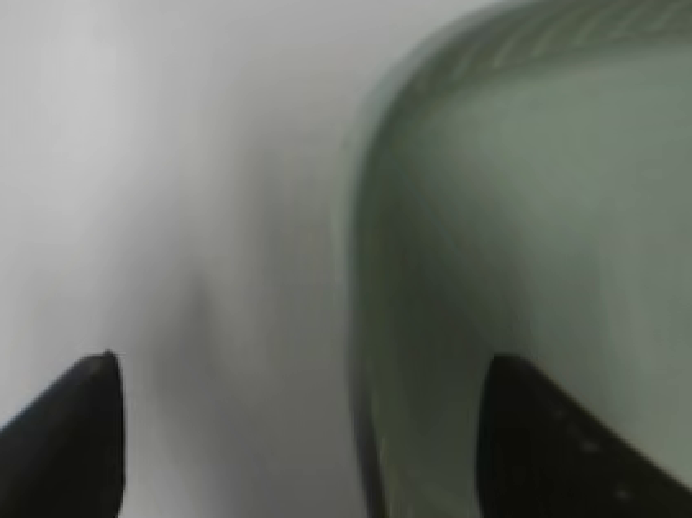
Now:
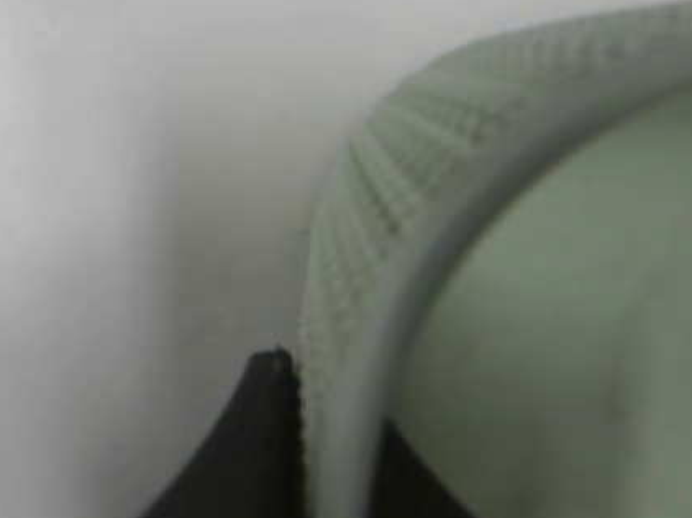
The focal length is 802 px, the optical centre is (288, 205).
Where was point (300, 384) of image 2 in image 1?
on the gripper
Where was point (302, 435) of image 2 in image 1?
on the gripper
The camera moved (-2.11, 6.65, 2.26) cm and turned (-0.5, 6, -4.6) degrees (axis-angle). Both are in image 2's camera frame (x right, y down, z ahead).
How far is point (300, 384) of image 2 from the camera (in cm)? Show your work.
Same point in image 1: it moves with the camera, so can't triangulate
Estimated depth ≈ 10.8 cm
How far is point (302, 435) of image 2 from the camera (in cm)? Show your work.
Same point in image 1: it moves with the camera, so can't triangulate
Estimated depth ≈ 10.7 cm
